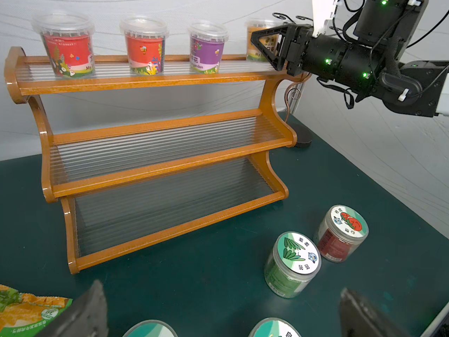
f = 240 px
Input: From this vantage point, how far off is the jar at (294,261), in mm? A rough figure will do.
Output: Maybe 408 mm.
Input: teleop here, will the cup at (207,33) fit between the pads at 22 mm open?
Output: no
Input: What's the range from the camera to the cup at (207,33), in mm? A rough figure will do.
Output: It's 368 mm away.
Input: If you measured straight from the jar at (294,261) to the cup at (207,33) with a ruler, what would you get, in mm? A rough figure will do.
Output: Estimated: 380 mm.
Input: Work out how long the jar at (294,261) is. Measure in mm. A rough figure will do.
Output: I'd put the jar at (294,261) at 113 mm.
